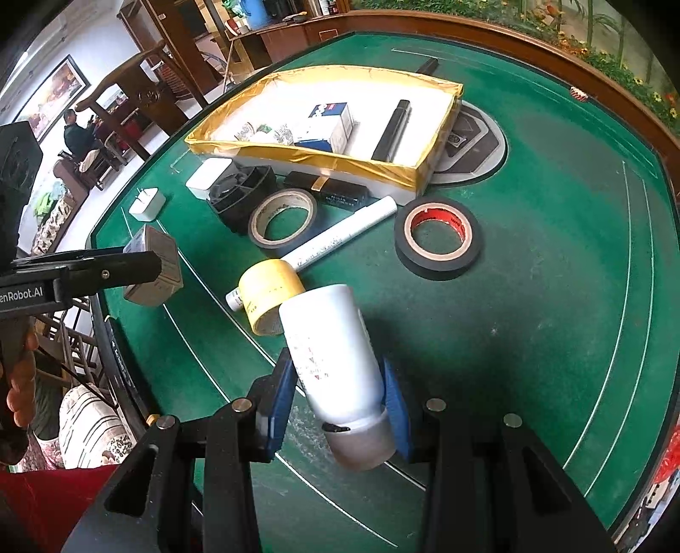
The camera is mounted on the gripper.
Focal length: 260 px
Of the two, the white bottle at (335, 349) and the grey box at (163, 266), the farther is the grey box.
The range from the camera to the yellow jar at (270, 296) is 14.2 cm.
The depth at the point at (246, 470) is 5.2 cm.
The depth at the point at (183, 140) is 35.8 cm.
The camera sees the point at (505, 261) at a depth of 16.0 cm.
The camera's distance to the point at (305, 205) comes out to 20.3 cm.
